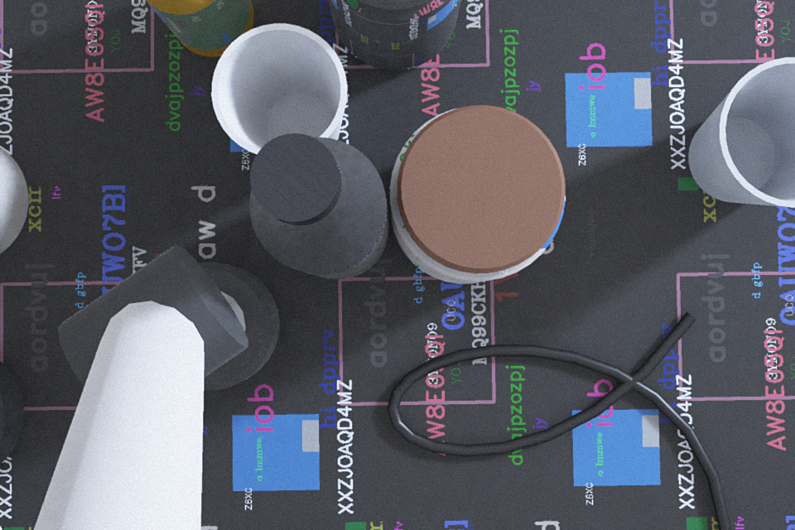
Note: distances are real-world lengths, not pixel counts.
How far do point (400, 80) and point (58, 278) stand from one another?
0.232 metres

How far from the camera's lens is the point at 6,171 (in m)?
0.519

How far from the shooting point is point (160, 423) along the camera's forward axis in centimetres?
26.3

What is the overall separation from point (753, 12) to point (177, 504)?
465 mm

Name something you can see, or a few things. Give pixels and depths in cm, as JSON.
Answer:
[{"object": "cup", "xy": [278, 86], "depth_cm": 52.3}, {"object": "bottle", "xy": [318, 205], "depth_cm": 31.2}]

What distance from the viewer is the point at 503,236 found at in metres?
0.425

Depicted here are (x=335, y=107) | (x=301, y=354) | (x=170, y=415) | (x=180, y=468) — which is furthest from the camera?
(x=301, y=354)

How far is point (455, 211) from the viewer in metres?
0.425

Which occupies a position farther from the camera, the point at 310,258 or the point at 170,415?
the point at 310,258

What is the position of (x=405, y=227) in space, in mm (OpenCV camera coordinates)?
(4, -18, 434)

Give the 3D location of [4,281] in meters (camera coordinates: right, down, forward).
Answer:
(-0.230, 0.009, 0.542)

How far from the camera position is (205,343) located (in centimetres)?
37.6

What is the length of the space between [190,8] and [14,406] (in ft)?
0.803

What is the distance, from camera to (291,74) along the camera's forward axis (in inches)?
20.12

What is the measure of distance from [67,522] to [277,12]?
39.8cm

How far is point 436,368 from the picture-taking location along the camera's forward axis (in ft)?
1.754

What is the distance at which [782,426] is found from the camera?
53.9 centimetres

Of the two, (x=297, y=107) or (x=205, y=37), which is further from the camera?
(x=297, y=107)
